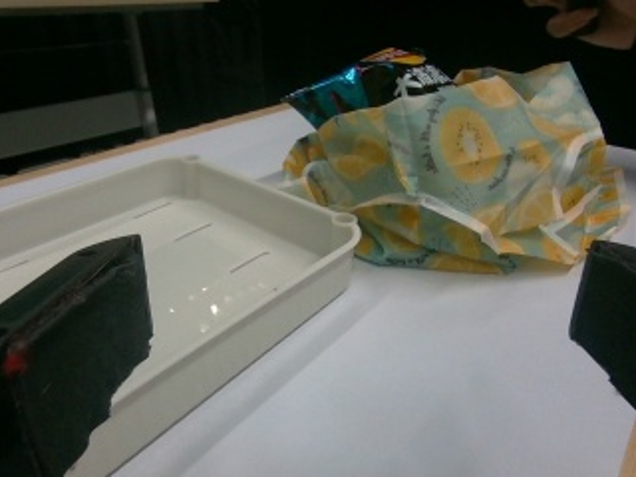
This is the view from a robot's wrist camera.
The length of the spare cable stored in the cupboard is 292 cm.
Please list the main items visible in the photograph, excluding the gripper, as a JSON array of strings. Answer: ["white plastic tray", "patterned bag", "shiny snack packet", "white table surface"]
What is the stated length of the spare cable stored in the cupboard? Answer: The stated length of the spare cable is 292 cm.
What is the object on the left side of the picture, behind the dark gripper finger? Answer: It is a shallow, white plastic tray.
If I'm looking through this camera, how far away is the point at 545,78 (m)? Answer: Maybe 0.335 m.
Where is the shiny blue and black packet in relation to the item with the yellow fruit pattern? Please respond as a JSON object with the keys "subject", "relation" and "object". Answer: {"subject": "shiny blue and black packet", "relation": "in", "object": "bag with the yellow fruit pattern"}
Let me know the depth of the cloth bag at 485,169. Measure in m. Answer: About 0.262 m from the camera.
